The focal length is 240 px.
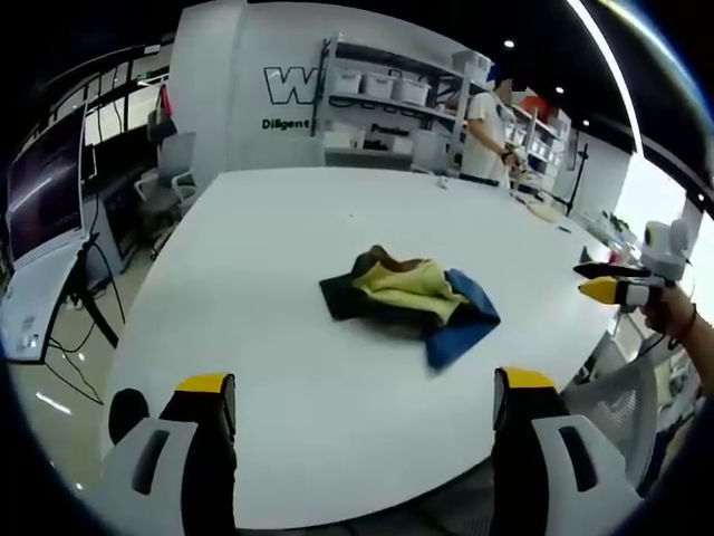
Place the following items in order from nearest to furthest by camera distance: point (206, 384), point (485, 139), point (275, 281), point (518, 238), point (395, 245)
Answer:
point (206, 384) < point (275, 281) < point (395, 245) < point (518, 238) < point (485, 139)

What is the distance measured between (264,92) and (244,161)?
163.9 cm

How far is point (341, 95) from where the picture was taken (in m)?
1.69

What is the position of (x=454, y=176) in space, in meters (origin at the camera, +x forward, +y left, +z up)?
(2.017, -0.883, 0.867)

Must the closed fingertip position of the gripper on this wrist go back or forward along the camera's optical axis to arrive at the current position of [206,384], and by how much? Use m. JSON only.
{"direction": "back", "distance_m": 0.047}

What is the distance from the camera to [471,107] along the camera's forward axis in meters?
1.18

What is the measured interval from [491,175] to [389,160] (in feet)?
4.07

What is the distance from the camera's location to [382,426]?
208mm

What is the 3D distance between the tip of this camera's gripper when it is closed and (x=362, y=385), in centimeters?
15.0

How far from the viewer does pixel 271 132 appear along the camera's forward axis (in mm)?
2166

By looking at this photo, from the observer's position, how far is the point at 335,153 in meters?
2.12

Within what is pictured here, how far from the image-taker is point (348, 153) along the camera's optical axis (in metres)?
2.18

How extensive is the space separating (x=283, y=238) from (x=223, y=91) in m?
2.32

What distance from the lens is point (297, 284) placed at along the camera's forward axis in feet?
1.23

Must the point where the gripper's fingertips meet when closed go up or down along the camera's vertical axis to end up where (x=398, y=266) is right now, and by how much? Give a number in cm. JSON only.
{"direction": "up", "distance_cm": 5.3}

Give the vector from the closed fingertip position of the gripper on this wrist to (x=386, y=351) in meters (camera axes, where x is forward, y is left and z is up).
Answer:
(0.167, -0.034, -0.057)

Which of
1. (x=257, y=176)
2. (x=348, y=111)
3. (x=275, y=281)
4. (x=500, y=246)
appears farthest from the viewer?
(x=348, y=111)

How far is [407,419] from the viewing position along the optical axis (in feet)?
0.71

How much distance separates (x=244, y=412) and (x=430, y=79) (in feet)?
11.64

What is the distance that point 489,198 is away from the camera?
1.09 metres

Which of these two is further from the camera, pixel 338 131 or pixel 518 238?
pixel 338 131

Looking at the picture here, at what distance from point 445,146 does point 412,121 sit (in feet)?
2.66

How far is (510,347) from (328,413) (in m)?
0.29

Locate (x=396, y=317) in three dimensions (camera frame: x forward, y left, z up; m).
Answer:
(0.321, -0.048, -0.069)

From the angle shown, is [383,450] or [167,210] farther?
[167,210]

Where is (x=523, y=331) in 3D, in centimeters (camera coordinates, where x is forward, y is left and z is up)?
(34.1, -29.0, -11.3)

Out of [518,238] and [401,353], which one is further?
[518,238]
